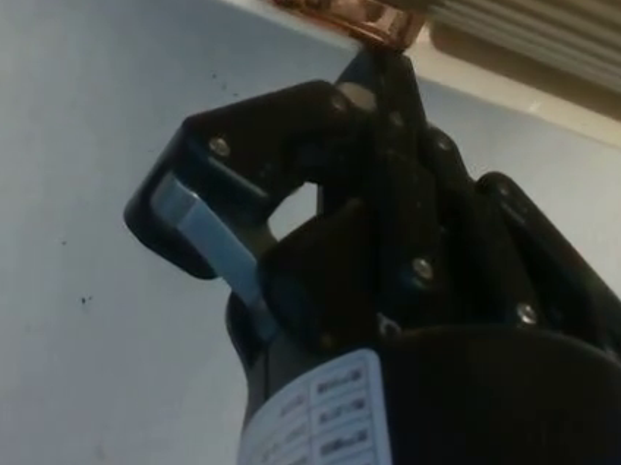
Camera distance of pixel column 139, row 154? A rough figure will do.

Depth: 15 inches.

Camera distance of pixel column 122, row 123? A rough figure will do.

Depth: 15 inches.

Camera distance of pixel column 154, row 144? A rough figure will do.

Depth: 15 inches.

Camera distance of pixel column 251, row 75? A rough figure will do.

Depth: 15 inches.

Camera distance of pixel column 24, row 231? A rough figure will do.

Depth: 16 inches.

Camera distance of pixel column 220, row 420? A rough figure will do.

Depth: 18 inches.

